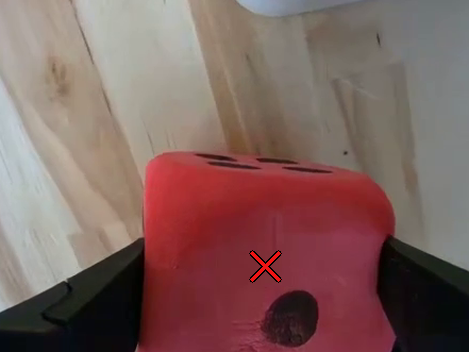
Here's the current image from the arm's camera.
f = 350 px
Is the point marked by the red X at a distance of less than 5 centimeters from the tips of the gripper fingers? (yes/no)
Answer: Yes
